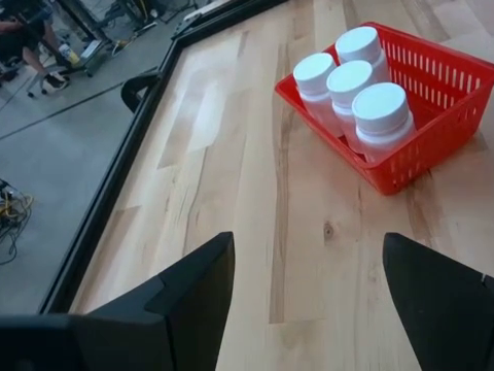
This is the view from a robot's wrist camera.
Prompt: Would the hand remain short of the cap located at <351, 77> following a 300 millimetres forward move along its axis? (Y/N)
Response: N.

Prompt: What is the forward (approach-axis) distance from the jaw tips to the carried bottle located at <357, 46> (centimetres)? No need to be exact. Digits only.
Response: 19

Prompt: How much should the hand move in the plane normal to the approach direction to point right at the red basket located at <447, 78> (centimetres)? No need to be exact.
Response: 12 right, then 5 up

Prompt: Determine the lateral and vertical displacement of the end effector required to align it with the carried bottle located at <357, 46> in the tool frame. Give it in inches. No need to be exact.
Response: 2 right, then 3 up

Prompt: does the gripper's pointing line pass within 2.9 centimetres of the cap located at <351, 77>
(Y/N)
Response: N.

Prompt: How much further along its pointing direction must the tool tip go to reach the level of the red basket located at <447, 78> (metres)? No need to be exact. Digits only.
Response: 0.17

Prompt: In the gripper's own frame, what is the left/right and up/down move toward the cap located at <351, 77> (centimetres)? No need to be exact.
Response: 4 right, then 5 up

